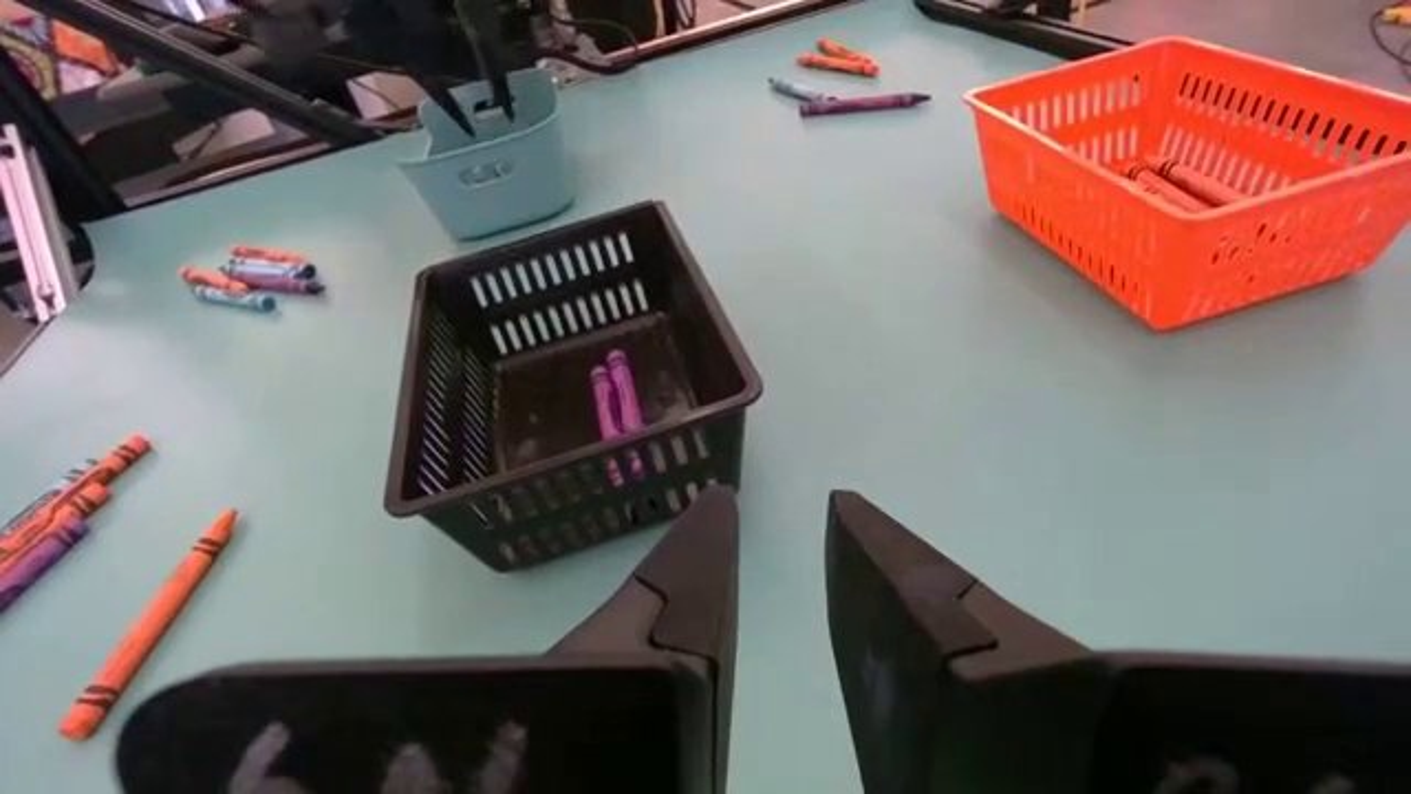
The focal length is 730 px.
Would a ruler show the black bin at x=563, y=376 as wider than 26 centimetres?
Nope
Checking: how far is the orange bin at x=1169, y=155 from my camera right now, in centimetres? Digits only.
35.7
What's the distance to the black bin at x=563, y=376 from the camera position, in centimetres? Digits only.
32.2
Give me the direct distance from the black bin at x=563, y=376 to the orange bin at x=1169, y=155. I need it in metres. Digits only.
0.316
